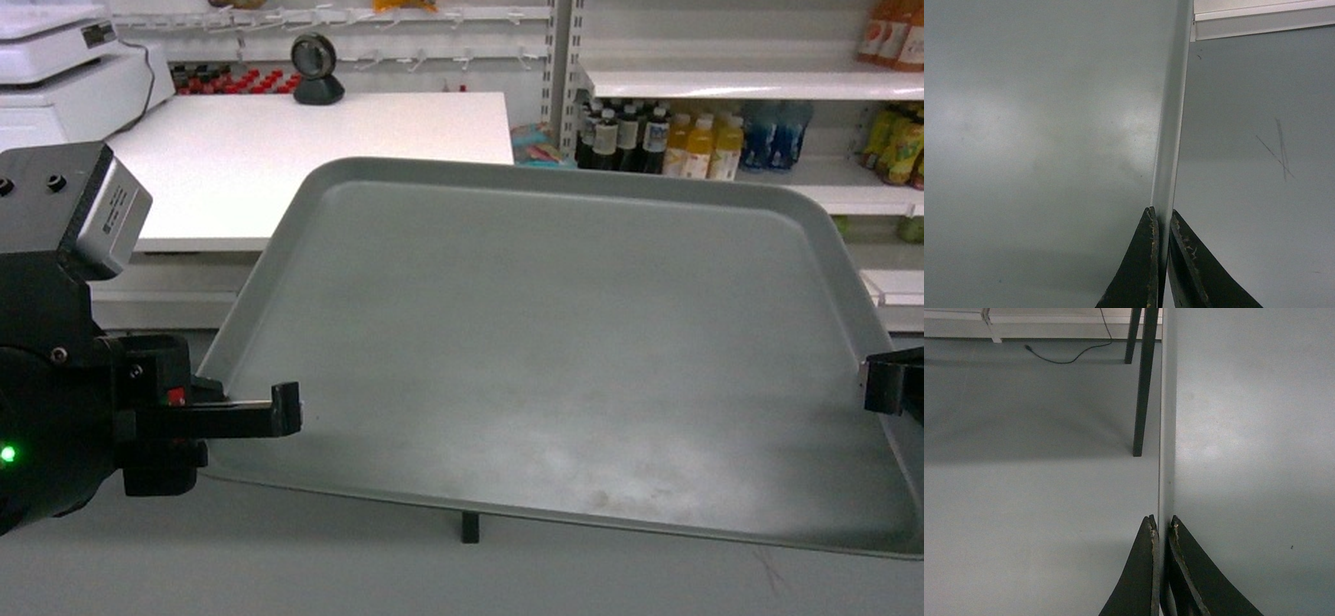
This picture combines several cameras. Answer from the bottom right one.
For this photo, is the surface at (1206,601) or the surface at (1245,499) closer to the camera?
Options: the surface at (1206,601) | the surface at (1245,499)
the surface at (1206,601)
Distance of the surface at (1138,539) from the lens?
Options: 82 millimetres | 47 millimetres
82 millimetres
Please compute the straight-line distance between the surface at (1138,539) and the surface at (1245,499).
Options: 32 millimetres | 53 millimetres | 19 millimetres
53 millimetres
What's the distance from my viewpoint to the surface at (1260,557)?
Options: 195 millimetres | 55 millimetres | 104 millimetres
104 millimetres
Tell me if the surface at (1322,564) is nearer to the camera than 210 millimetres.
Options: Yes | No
Yes
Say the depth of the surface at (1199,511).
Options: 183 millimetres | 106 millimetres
106 millimetres
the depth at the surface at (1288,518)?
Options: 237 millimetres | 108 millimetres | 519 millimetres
108 millimetres
